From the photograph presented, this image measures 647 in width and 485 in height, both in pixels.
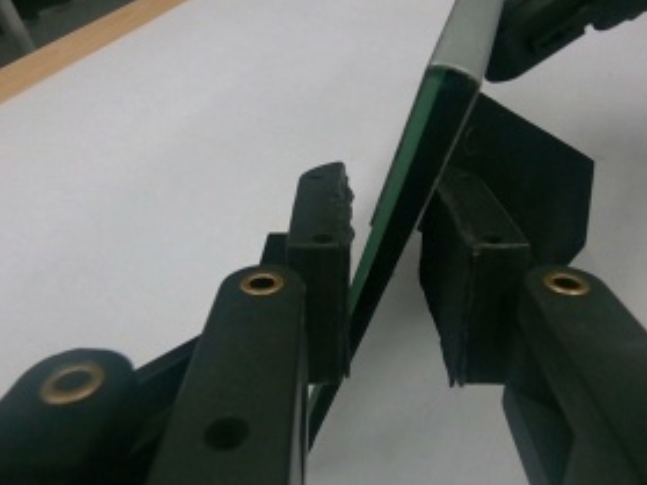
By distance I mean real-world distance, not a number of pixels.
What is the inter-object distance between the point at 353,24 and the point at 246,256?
10.48 inches

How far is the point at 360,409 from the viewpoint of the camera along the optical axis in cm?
18.9

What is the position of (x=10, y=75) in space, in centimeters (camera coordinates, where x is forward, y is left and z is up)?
(42.2, 25.5, 13.7)

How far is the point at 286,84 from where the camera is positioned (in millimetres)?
356

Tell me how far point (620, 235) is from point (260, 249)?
17.5 cm

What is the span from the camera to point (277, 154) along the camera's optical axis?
0.300 m

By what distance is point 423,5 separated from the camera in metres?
0.442

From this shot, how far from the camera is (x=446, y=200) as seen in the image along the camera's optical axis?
0.093m

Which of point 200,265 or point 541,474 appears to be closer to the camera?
point 541,474

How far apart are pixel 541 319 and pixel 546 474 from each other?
2.0cm

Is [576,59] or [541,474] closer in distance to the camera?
[541,474]

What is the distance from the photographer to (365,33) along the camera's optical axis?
40.7 centimetres

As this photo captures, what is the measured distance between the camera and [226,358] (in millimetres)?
63

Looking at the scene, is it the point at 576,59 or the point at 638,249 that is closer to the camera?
the point at 638,249

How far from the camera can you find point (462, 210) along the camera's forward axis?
0.089 m

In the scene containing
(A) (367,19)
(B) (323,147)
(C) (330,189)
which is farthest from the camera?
(A) (367,19)

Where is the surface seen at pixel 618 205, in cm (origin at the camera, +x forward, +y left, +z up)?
(25.0, -15.3, 1.9)

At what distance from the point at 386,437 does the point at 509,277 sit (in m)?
0.121

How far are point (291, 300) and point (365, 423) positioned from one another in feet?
0.419

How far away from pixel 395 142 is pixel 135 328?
0.576 feet

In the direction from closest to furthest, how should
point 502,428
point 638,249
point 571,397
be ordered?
point 571,397 < point 502,428 < point 638,249

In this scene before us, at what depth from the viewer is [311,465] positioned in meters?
0.177

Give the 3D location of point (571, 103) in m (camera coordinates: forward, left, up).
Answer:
(0.316, -0.163, 0.091)
